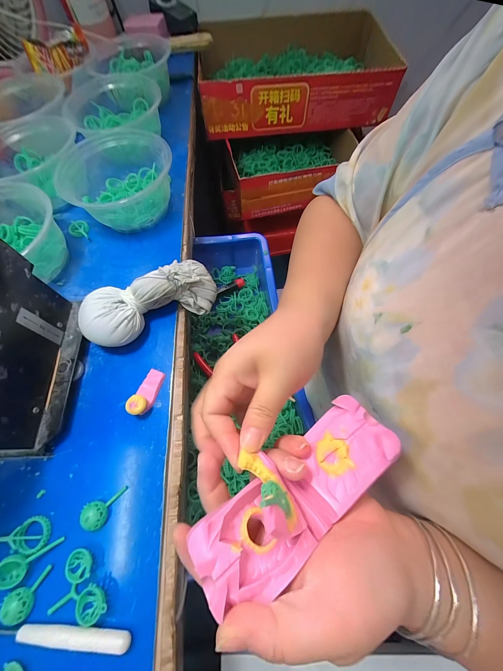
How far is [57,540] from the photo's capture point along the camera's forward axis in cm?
20.1

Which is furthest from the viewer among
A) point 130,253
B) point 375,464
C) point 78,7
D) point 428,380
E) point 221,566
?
point 78,7

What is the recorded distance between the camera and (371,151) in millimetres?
242

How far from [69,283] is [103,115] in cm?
27.7

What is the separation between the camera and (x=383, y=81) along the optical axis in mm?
496

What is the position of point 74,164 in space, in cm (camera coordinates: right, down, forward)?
(-23.4, -22.5, 33.8)

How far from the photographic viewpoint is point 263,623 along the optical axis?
110mm

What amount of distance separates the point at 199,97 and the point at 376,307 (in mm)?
584

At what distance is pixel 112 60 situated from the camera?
429 millimetres

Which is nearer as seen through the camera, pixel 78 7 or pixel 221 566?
pixel 221 566

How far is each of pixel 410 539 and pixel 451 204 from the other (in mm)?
202

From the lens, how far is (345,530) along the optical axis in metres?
0.14

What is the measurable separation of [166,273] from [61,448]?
7.63 inches

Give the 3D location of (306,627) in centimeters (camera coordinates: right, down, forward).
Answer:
(2.4, 12.9, 10.8)

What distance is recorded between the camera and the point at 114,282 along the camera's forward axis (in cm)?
30.4

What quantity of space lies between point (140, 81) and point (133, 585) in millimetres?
598

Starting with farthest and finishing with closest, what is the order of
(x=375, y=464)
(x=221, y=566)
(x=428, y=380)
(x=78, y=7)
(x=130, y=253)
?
(x=78, y=7) > (x=130, y=253) > (x=428, y=380) > (x=375, y=464) > (x=221, y=566)

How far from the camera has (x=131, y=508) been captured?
0.692 feet

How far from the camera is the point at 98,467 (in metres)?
0.22

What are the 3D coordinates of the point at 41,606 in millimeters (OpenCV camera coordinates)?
(-159, 205, 185)

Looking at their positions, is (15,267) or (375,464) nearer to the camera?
(375,464)

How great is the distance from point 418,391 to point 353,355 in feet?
0.18

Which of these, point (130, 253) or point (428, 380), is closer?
point (428, 380)
